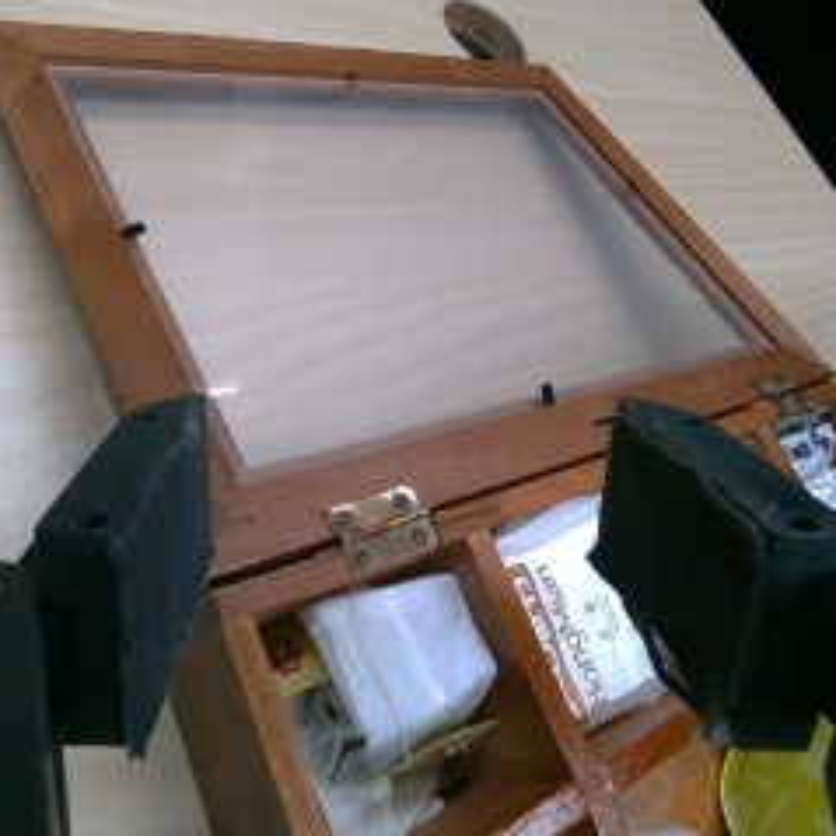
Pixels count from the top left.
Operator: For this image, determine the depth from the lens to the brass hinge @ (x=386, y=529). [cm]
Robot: 16.8 cm
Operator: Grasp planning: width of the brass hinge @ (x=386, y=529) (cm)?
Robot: 1.4 cm
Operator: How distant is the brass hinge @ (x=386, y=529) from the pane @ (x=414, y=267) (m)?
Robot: 0.143 m
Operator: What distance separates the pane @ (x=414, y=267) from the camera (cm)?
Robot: 28.5 cm
